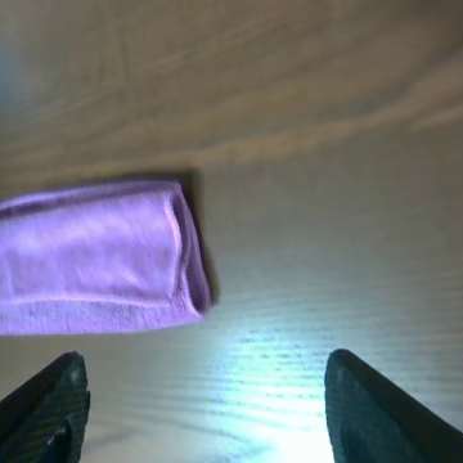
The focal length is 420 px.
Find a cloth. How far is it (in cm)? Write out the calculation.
Pixel: (71, 261)
Endpoints: (53, 193), (71, 333)
Apparent size = sqrt((71 - 53)**2 + (333 - 193)**2) = 141 px
Real size ~ 11.3 cm
Depth = focal length * real size / apparent size = 420 * 11.3 / 141 = 33.7 cm
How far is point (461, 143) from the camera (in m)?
0.206
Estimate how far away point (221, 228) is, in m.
0.271
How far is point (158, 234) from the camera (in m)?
0.290
